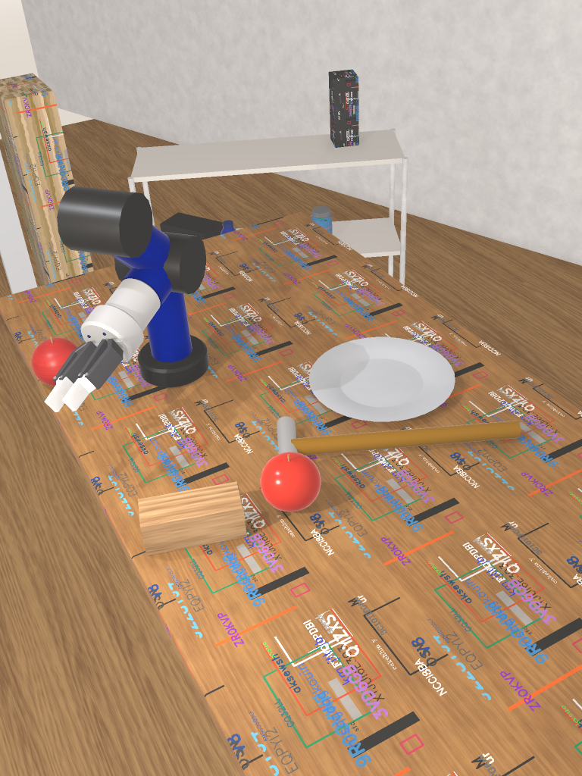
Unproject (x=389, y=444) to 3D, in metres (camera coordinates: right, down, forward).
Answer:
(0.137, 0.079, 1.157)

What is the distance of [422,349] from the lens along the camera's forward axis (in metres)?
1.34

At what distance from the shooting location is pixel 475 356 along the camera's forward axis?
134.3 centimetres

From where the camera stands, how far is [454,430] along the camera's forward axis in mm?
1159

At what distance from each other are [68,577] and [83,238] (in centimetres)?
140.0

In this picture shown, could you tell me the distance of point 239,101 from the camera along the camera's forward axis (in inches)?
172.08

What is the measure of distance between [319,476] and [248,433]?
187 millimetres

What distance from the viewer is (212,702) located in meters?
0.87

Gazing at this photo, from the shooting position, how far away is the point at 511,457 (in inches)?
45.03

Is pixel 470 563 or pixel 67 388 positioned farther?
pixel 67 388

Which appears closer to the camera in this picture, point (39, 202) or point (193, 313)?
point (193, 313)

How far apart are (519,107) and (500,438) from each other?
252.4cm

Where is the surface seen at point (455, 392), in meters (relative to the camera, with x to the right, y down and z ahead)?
(0.251, 0.008, 1.268)

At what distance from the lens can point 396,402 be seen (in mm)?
1252

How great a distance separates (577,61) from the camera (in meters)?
3.06

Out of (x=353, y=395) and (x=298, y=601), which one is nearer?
(x=298, y=601)

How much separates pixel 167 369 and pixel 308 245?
524mm
